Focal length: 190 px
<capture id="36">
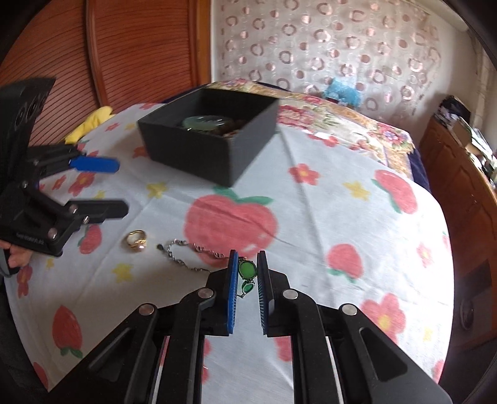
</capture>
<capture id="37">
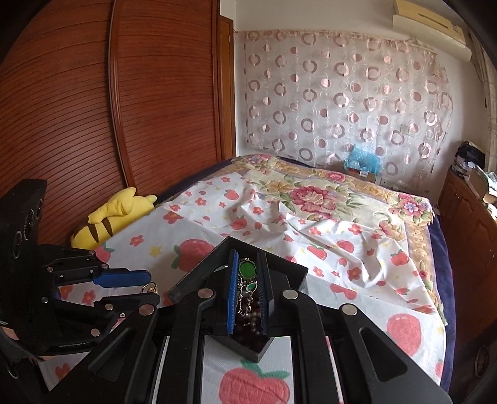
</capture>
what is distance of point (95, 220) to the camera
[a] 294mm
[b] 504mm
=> b
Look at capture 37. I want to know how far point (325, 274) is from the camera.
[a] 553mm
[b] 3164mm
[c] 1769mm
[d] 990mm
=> a
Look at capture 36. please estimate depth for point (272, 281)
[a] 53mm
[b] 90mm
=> b
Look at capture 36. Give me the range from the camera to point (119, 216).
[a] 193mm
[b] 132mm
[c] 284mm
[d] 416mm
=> b
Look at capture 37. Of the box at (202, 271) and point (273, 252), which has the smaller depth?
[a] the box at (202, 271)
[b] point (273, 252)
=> a
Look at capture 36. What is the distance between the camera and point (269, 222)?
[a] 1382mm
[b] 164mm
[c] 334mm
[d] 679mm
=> b
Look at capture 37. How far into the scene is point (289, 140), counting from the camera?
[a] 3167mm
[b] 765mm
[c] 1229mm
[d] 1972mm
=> d
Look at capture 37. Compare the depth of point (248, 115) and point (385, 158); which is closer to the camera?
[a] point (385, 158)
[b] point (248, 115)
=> a
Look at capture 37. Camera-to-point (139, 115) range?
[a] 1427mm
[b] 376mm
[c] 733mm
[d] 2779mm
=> c
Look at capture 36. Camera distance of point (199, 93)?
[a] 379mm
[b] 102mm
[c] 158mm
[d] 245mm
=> d
